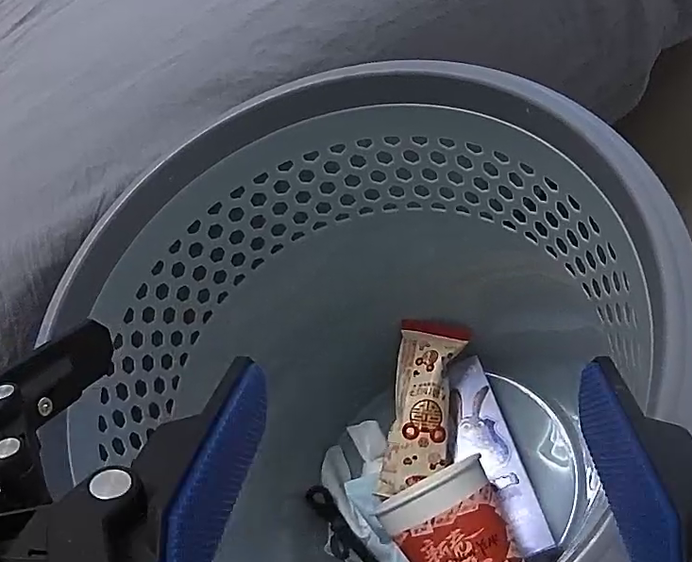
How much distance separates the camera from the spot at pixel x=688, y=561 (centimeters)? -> About 6.1 cm
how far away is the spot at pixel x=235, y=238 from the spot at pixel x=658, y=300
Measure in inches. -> About 8.8 in
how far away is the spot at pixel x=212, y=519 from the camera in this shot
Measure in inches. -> About 3.5 in
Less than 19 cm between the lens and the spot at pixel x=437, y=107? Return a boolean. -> False
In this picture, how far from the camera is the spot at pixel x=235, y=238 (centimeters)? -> About 31.4 cm
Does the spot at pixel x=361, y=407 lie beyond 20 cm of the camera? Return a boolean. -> True
